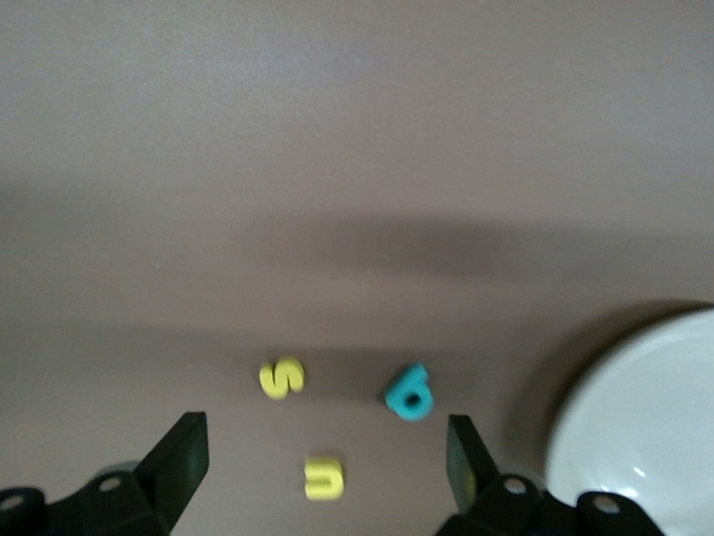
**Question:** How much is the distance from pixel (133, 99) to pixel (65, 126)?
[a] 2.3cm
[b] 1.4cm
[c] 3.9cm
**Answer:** c

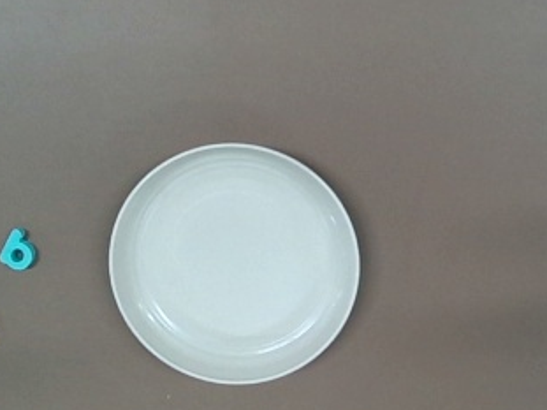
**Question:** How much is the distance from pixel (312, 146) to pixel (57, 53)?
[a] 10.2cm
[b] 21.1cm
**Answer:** b

